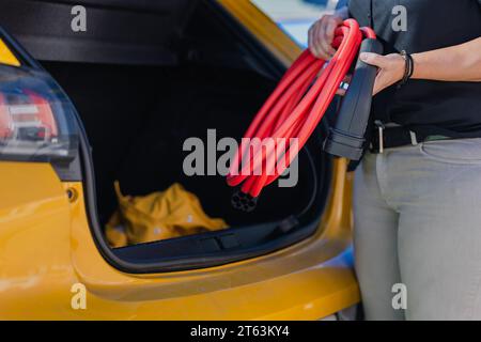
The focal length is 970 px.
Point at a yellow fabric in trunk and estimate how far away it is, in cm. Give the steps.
Position in the image: (158, 217)
Endpoints: (107, 223), (223, 220)
Span in the image = √((223 - 107)² + (223 - 220)²) = 116 px
Physical span ≈ 30.6 cm
Depth = focal length · physical span / span in the image = 970 · 30.6 / 116 = 255.9 cm
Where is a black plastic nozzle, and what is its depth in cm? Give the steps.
Position in the image: (355, 109)
Endpoints: (341, 156), (374, 40)
Span in the image = √((374 - 341)² + (156 - 40)²) = 121 px
Physical span ≈ 23.2 cm
Depth = focal length · physical span / span in the image = 970 · 23.2 / 121 = 186.0 cm
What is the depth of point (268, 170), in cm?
196.8
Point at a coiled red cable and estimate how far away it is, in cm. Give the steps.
Position in the image: (293, 111)
Endpoints: (239, 184), (357, 24)
Span in the image = √((357 - 239)² + (184 - 24)²) = 199 px
Physical span ≈ 40.6 cm
Depth = focal length · physical span / span in the image = 970 · 40.6 / 199 = 197.9 cm
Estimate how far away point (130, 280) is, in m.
1.91
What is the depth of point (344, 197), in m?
2.29
